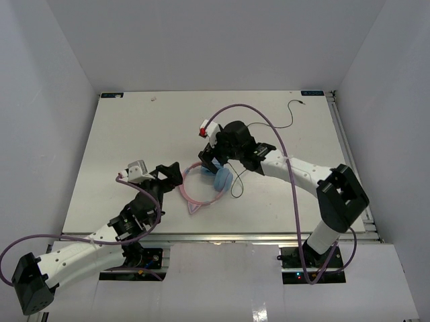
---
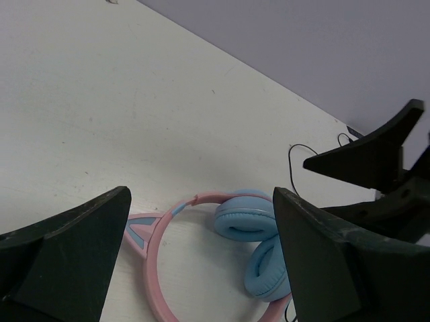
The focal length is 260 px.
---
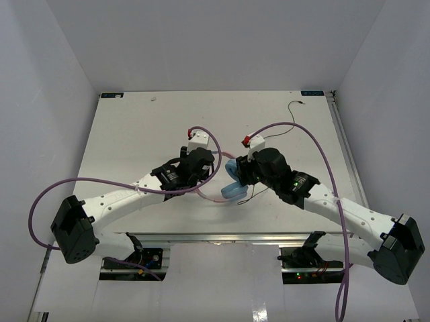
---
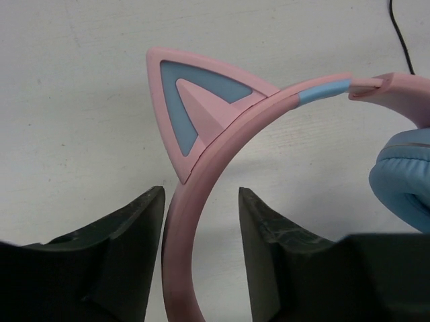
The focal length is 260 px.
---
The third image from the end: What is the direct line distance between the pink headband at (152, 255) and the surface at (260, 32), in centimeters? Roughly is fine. 54 cm.
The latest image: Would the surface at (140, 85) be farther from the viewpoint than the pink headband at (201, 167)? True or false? True.
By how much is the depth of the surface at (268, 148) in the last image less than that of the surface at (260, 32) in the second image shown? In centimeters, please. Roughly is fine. 31 cm.
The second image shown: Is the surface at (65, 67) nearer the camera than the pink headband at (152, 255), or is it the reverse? The pink headband at (152, 255).
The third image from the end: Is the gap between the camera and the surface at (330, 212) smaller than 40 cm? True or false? True.
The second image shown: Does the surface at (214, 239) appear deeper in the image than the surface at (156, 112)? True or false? False.
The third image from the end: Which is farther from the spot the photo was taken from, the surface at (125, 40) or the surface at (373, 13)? The surface at (373, 13).
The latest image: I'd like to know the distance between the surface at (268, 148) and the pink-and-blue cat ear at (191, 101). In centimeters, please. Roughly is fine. 19 cm.
